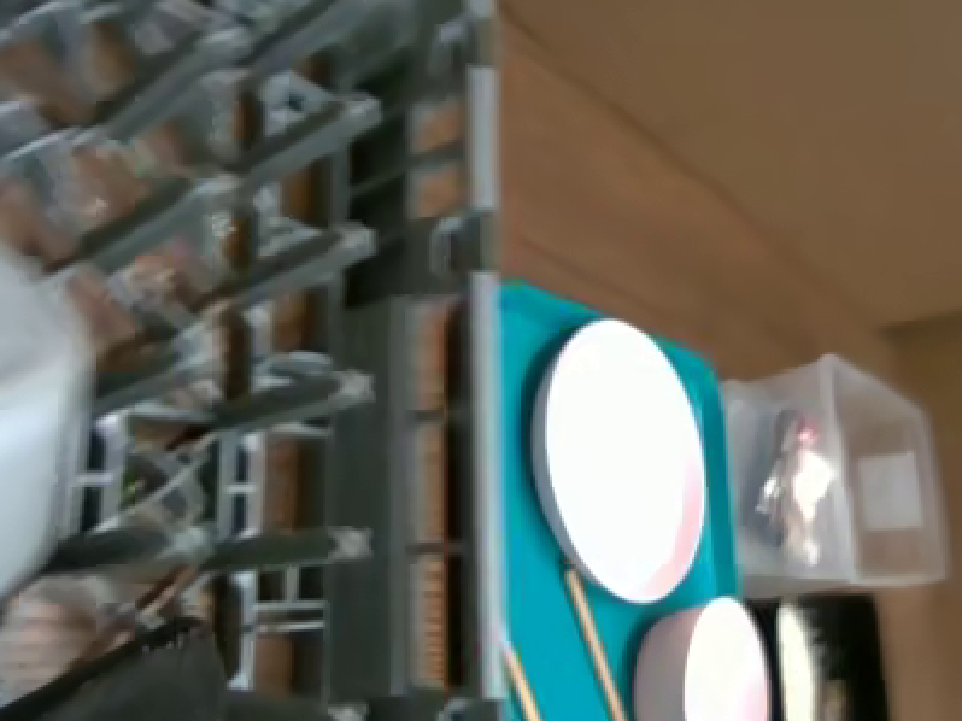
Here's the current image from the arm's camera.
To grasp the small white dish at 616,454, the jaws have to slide right.
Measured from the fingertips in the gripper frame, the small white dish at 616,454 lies 0.4 inches to the right, 8.1 inches down and 15.2 inches forward.
